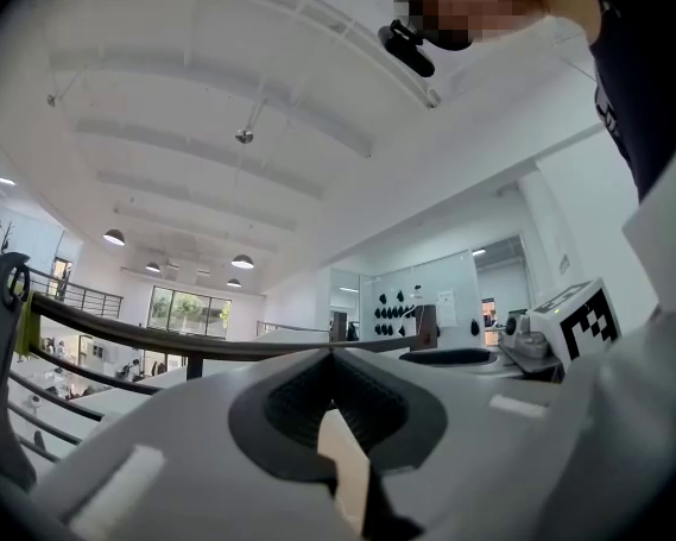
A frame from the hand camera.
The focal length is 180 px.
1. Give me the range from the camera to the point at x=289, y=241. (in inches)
199 inches
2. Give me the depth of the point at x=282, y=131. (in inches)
90 inches
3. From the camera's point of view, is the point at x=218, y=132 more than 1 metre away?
yes
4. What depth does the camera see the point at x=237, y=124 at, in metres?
2.07 metres
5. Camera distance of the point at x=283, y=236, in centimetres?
526 centimetres
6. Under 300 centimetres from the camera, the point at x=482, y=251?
no
